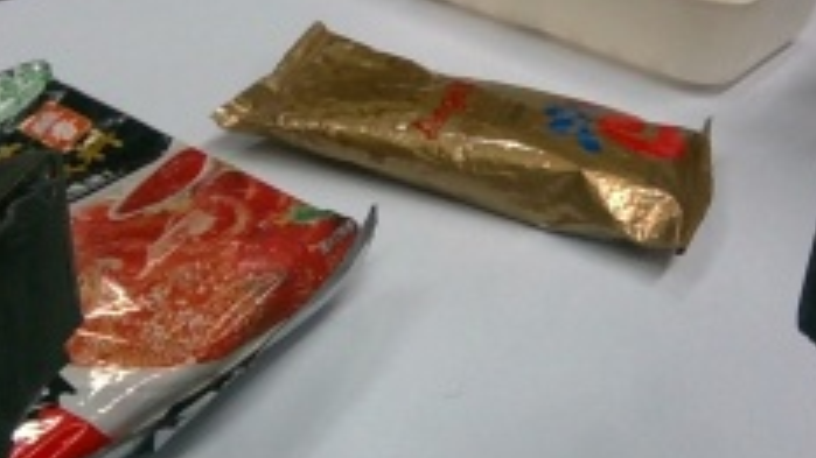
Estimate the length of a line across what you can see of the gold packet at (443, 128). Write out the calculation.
Actual span ≈ 19.5 cm
Opposite edges: (260, 80), (710, 200)
Span in the image = √((710 − 260)² + (200 − 80)²) = 466 px
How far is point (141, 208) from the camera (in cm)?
25.1
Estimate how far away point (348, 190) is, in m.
0.313
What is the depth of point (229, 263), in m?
0.214
